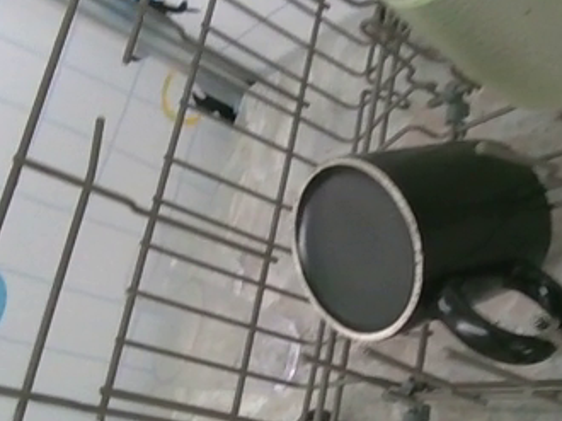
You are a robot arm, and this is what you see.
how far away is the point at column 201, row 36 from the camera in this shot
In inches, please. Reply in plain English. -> From where the picture was taken, the point at column 201, row 36 is about 18.4 inches away.
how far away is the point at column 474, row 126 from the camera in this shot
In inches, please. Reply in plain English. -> From where the picture was taken, the point at column 474, row 126 is about 16.4 inches away.
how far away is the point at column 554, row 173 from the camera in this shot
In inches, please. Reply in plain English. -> From where the picture was taken, the point at column 554, row 173 is about 14.1 inches away.
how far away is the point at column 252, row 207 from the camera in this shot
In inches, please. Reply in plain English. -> From where the picture was taken, the point at column 252, row 207 is about 28.0 inches away.
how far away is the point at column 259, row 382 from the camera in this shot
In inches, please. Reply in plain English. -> From where the picture was taken, the point at column 259, row 382 is about 22.1 inches away.
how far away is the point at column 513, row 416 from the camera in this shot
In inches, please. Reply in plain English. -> From where the picture was taken, the point at column 513, row 416 is about 12.6 inches away.
